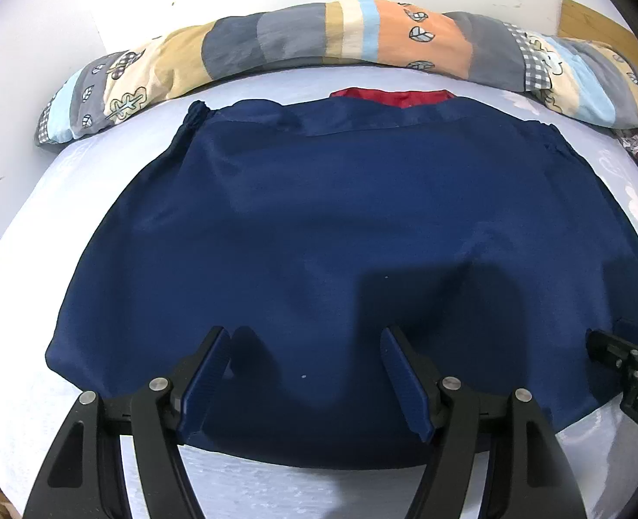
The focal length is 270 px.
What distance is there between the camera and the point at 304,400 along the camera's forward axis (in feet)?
0.350

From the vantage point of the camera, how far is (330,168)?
0.552 feet

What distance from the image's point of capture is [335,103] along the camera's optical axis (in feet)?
0.817

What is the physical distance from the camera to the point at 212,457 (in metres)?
0.106

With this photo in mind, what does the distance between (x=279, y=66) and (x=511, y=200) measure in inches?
17.72

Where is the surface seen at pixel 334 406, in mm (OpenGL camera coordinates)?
(7, -63, -104)

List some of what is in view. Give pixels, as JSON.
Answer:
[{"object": "pale bed", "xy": [23, 253]}]

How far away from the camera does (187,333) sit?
130 millimetres

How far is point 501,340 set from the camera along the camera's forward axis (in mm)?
105

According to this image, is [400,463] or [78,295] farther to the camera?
[78,295]

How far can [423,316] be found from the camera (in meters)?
0.119

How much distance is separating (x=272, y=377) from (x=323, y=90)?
37.1 cm

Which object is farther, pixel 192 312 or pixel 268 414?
pixel 192 312

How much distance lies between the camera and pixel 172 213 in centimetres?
18.2

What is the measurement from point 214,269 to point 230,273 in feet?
0.038

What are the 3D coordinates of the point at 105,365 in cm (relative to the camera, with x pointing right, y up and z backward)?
(-12.8, -6.4, -11.4)

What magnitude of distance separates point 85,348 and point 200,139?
18.9 centimetres

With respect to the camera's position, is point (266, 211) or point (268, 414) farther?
point (266, 211)
